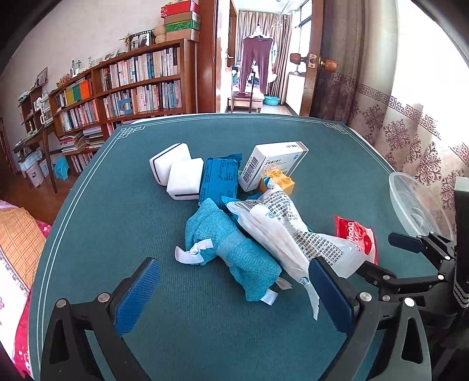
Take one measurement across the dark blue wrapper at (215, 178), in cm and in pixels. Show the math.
Physical size ≈ 4.9 cm
Edge pixels: (201, 177), (237, 182)
Size in pixels = √((237 - 201)² + (182 - 177)²) = 36 px
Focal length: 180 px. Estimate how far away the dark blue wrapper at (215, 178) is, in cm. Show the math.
Distance = focal length · physical size / size in pixels = 180 · 4.9 / 36 = 24.5 cm
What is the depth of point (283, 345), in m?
0.126
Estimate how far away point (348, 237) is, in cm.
17.4
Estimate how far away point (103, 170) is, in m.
0.297
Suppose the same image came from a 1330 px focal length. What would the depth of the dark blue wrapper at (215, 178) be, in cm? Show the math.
Distance = focal length · physical size / size in pixels = 1330 · 4.9 / 36 = 181.0 cm
